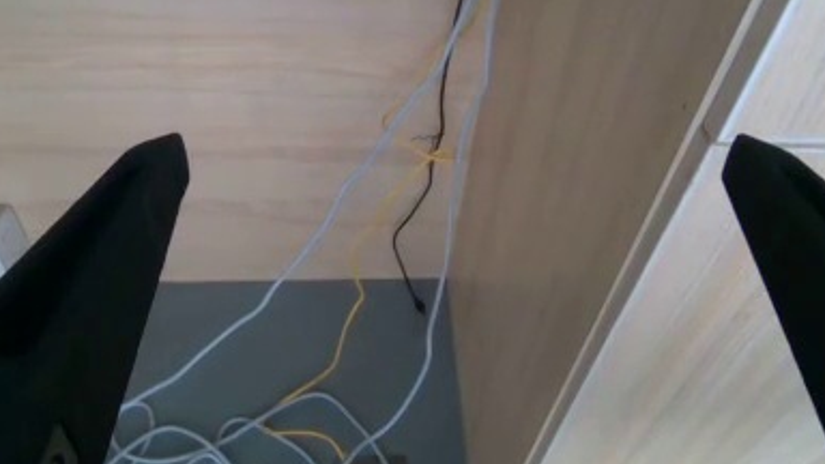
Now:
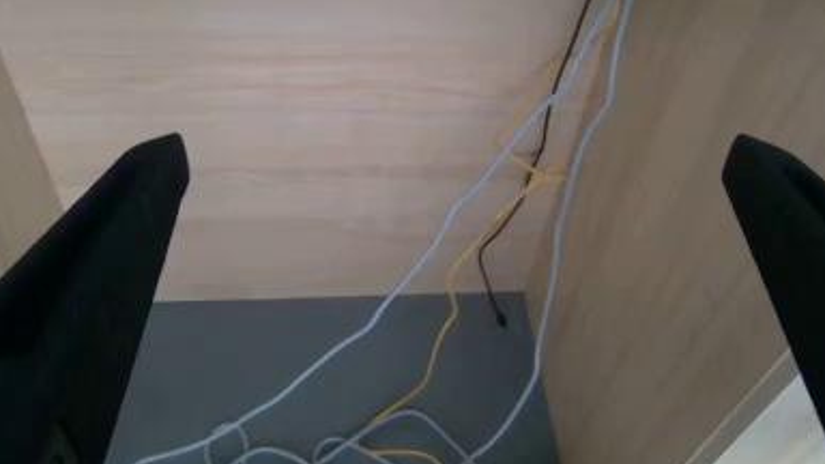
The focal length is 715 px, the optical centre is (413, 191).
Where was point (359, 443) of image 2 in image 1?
[264, 424]
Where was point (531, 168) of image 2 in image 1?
[426, 152]
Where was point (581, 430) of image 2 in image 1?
[476, 414]
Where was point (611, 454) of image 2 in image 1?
[493, 436]
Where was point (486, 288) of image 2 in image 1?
[402, 275]
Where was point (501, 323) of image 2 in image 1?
[419, 309]
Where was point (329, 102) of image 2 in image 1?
[221, 82]
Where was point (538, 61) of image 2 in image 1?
[425, 42]
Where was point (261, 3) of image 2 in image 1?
out of view
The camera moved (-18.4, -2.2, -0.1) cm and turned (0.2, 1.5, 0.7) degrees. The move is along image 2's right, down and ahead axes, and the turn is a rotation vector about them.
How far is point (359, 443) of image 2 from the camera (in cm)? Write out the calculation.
Same point in image 1: (264, 424)
Lens distortion: small
With the camera's turn undone = (264, 424) rotated by (-0.2, -1.5, -0.7) degrees = (247, 430)
Disparity in x = 247 - 359 = -112 px
Pixels from centre = 247 - 413 = -166 px
Depth = (focal length * move right - pixels from centre * move ahead) / disparity = (715 * (-18.4) - (-166) * (-0.1)) / (-112) = (-13156 - 16.6) / (-112) = -13172.6 / (-112) = 117.6 cm
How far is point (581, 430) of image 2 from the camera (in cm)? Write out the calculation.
Same point in image 1: (476, 414)
Lens distortion: small
With the camera's turn undone = (476, 414) rotated by (-0.2, -1.5, -0.7) degrees = (460, 416)
Disparity in x = 460 - 581 = -121 px
Pixels from centre = 460 - 413 = 47 px
Depth = (focal length * move right - pixels from centre * move ahead) / disparity = (715 * (-18.4) - 47 * (-0.1)) / (-121) = (-13156 - (-4.7)) / (-121) = -13151.3 / (-121) = 108.7 cm
